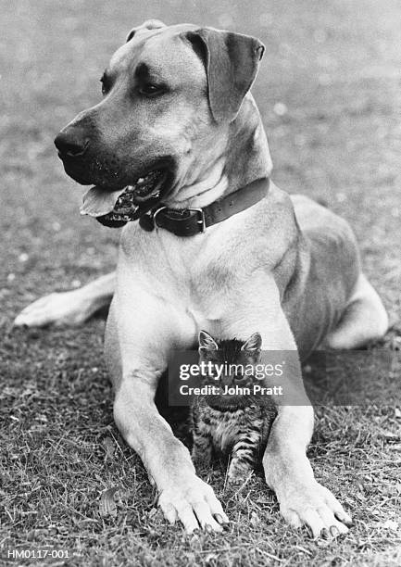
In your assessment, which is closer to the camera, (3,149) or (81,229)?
(81,229)

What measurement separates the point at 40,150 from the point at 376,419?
21.1 ft

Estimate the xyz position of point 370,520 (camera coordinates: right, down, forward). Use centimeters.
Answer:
(65, 90, 315)

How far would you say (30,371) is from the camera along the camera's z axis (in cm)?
448

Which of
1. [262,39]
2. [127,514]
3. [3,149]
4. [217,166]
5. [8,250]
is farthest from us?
[262,39]

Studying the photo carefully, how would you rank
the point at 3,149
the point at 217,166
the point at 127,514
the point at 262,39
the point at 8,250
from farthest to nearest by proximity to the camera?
the point at 262,39 > the point at 3,149 > the point at 8,250 > the point at 217,166 > the point at 127,514

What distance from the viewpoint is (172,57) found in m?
3.52

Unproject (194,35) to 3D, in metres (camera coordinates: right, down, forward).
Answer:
(-0.03, -1.06, 3.56)

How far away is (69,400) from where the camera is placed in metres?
4.16

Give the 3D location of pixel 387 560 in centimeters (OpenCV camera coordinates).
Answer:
(65, 96, 288)

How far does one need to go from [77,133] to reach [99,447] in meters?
1.37

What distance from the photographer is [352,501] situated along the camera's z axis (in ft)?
10.7

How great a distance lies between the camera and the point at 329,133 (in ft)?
33.1

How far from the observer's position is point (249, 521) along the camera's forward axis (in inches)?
121

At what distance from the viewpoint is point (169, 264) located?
382 cm

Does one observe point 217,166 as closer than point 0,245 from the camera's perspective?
Yes

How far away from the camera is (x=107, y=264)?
6.28 m

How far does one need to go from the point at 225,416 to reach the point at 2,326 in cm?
215

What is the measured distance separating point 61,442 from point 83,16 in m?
14.2

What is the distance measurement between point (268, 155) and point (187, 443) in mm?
1389

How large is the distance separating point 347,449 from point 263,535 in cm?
86

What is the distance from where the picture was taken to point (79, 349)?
484cm
